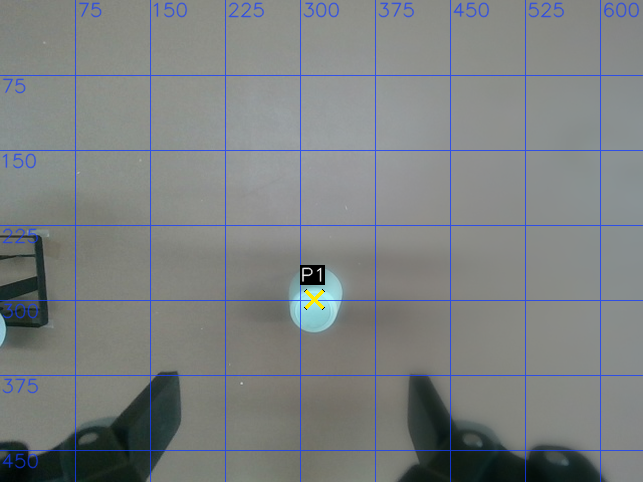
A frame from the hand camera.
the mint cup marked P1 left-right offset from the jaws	right by 3 mm
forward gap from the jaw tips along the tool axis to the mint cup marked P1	301 mm
